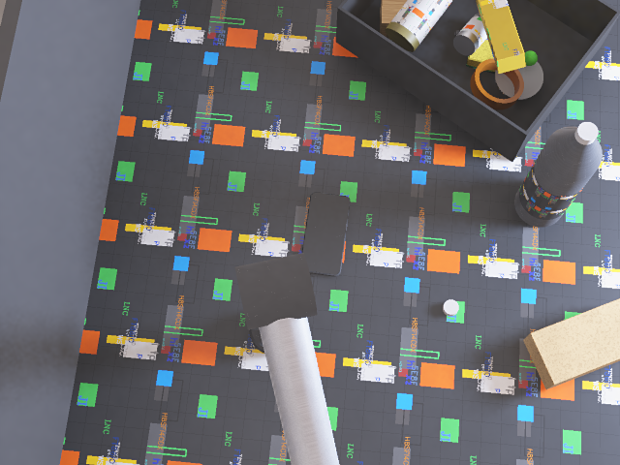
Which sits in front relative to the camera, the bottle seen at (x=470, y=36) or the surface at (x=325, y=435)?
the surface at (x=325, y=435)
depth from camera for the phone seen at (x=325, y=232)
1.68 meters
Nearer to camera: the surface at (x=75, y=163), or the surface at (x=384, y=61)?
the surface at (x=75, y=163)
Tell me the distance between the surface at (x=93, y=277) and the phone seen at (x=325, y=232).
0.41 meters
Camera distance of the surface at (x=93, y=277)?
1.66 meters
